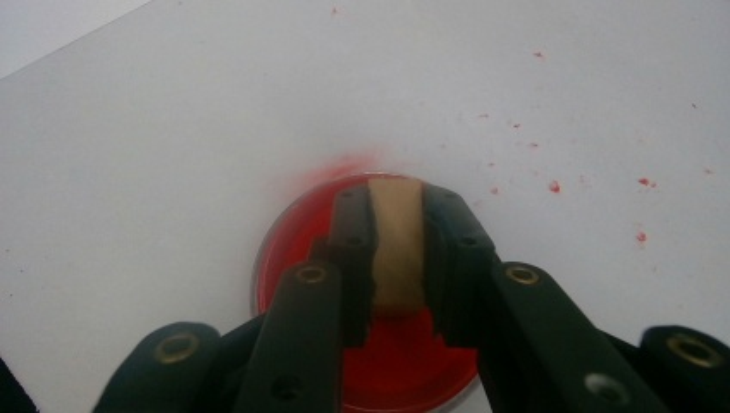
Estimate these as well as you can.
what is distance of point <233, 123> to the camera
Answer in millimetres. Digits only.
154
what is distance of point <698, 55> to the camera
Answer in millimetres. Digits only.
186
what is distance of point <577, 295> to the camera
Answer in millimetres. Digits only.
133
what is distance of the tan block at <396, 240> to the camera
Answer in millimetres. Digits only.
96
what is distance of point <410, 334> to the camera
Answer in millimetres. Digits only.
94
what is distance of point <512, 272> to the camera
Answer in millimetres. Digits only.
73
